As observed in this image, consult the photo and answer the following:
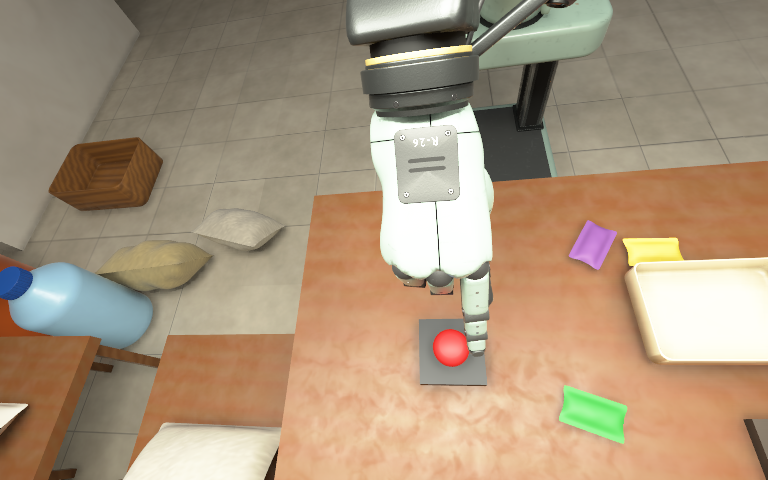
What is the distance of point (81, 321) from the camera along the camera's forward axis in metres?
1.338

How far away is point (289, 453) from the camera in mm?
610

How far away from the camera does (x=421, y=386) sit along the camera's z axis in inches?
24.47

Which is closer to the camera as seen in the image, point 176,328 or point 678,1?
point 176,328

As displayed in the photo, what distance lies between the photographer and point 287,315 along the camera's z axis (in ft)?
5.008

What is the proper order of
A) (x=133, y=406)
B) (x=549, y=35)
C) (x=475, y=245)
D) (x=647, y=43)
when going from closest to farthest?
(x=475, y=245) < (x=549, y=35) < (x=133, y=406) < (x=647, y=43)

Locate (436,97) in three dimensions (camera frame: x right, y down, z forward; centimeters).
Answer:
(2.7, -7.2, 18.2)

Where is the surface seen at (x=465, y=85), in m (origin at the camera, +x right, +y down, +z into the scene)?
(0.042, -0.080, 0.187)

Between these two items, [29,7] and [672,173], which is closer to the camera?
[672,173]

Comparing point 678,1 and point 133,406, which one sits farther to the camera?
point 678,1

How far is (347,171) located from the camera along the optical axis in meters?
1.829

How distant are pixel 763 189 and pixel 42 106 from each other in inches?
123.71

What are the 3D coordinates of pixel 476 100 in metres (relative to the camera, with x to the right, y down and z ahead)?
(0.488, -0.736, 1.896)

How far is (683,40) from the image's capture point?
1837 millimetres

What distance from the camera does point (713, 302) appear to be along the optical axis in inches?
23.56

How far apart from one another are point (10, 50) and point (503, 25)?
2.895 meters

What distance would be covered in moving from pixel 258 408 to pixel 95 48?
2860mm

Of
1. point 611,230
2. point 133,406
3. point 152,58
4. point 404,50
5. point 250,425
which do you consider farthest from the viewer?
point 152,58

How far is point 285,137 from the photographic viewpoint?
2019 mm

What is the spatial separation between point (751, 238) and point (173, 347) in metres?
1.325

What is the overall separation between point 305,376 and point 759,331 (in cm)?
75.2

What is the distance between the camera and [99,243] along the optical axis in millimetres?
1899

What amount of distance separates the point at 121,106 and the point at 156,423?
2367 millimetres
